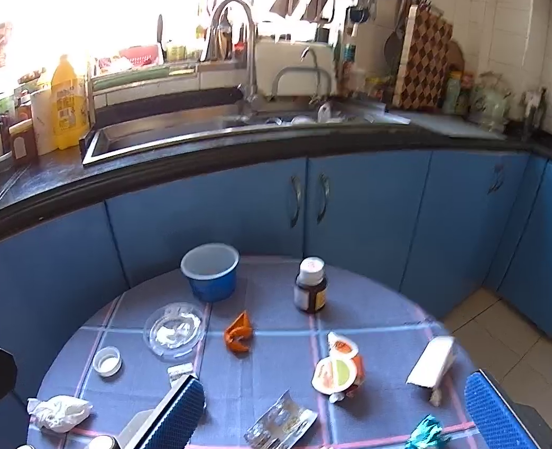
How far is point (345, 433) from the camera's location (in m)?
0.28

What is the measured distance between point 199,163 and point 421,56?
100.1 cm

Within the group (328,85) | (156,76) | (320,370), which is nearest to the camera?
(320,370)

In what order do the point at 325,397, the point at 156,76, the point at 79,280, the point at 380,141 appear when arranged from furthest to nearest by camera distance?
the point at 156,76, the point at 380,141, the point at 79,280, the point at 325,397

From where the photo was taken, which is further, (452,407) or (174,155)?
(174,155)

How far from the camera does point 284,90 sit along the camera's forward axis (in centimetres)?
99.8

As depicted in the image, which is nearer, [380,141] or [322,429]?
[322,429]

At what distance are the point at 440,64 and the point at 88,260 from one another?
4.563ft

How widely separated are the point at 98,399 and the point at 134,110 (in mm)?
826

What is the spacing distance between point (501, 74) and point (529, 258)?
0.98 m

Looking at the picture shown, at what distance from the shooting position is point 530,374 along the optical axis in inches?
35.00

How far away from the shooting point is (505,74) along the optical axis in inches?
49.58

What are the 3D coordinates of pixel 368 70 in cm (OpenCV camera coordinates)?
(33.6, -62.6, 115.7)

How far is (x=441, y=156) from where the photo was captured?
780mm

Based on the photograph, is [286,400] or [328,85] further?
[328,85]

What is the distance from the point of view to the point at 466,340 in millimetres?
1094

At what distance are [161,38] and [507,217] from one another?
4.918 ft

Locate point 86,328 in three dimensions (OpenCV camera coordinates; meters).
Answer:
(-0.295, 0.138, 0.416)

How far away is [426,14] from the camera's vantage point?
3.098 ft

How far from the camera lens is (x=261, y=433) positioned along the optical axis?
269 millimetres

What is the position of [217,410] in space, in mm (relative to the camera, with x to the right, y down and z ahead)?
(-72, 196, 308)

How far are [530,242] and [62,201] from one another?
158.2 cm

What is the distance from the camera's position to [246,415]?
0.30 m
